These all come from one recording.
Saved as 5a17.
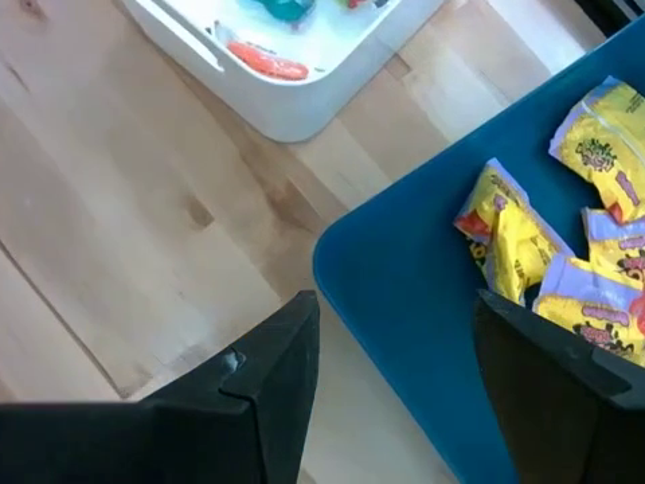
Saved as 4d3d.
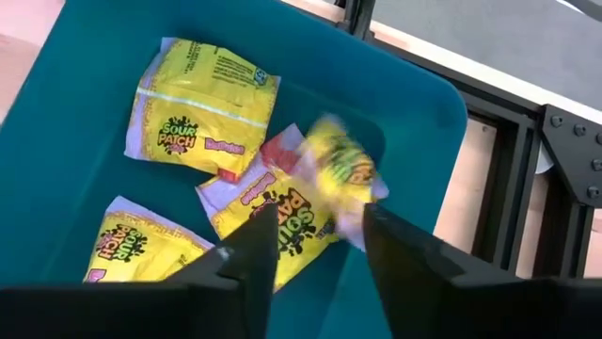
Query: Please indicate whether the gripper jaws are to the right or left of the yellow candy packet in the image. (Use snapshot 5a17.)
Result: Left
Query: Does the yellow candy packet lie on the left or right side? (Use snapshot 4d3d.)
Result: Left
